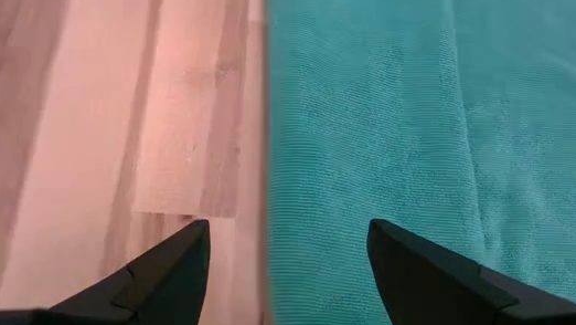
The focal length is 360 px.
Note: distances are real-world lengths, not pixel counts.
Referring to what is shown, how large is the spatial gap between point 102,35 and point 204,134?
0.076 m

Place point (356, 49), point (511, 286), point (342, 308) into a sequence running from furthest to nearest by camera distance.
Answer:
point (356, 49), point (342, 308), point (511, 286)

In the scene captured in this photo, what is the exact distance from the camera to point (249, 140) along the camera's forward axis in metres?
0.173

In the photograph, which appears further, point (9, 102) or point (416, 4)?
point (416, 4)

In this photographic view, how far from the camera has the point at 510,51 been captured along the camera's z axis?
0.741ft

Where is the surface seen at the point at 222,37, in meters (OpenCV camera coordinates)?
(-0.035, -0.067, 0.191)

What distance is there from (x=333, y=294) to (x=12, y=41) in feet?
0.637

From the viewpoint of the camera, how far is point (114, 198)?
15.2 centimetres

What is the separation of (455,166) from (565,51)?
121 mm

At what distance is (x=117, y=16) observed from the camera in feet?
0.604

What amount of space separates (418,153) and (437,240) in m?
0.044

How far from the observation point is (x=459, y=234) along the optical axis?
0.172 metres

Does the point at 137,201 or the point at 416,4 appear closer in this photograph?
the point at 137,201

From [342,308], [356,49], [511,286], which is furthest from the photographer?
[356,49]

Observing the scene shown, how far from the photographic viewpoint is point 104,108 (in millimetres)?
165

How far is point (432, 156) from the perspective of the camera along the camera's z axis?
186 millimetres

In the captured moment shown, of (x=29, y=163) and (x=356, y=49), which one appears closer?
(x=29, y=163)

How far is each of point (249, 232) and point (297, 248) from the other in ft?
0.073

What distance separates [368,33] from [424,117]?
0.058m

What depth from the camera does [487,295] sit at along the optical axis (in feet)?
0.207

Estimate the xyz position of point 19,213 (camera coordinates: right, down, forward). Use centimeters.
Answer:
(-11.4, 2.2, 14.2)

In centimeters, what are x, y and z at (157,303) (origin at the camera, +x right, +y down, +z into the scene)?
(-2.3, 2.5, 6.1)

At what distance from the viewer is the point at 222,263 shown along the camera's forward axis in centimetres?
15.1
